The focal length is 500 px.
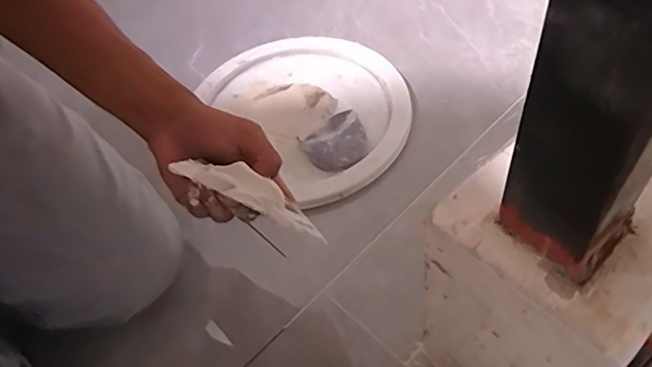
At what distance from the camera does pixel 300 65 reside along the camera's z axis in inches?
29.06

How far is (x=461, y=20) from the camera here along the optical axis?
0.774 meters

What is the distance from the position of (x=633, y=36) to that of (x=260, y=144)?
28.3cm

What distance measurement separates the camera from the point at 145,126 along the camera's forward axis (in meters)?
0.409

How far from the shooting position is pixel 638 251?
0.255 meters

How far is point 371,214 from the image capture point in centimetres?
56.7

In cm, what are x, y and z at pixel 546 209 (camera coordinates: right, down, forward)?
(10.6, 1.3, 23.0)

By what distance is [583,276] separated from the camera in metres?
0.250

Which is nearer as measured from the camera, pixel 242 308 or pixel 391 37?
pixel 242 308

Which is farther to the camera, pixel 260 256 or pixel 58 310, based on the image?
pixel 260 256

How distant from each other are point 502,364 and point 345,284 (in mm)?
218

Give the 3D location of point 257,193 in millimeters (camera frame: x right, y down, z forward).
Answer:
(-45, 7, 340)

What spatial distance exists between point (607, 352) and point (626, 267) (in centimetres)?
4.9

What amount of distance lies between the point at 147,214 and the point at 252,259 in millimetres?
128

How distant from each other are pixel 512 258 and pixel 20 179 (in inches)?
15.94

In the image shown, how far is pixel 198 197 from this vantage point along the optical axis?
0.373 metres

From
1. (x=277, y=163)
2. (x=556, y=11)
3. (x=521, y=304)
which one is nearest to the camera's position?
(x=556, y=11)

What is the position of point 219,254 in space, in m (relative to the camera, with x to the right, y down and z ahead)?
(-0.115, 0.078, 0.569)

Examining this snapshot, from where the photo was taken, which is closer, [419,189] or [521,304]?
[521,304]

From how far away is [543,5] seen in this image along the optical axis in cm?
76.9

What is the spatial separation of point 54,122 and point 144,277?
158 millimetres

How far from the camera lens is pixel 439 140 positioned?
2.045 ft

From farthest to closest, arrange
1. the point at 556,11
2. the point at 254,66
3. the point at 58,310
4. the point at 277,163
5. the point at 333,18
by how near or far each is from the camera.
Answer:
the point at 333,18 > the point at 254,66 > the point at 58,310 > the point at 277,163 > the point at 556,11
